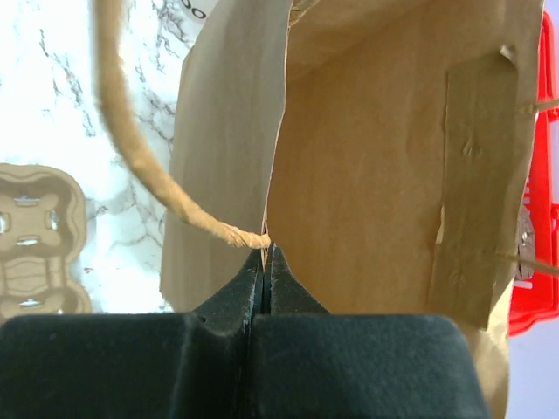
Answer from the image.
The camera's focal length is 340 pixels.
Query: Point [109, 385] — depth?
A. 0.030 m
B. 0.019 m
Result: A
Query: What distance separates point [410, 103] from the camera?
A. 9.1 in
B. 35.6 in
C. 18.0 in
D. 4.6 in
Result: A
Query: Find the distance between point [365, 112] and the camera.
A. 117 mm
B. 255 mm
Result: B
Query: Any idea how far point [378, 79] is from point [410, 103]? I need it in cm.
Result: 3.0 cm
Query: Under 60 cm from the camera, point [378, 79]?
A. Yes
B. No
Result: A
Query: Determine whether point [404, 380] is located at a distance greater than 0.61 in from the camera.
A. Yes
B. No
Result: A
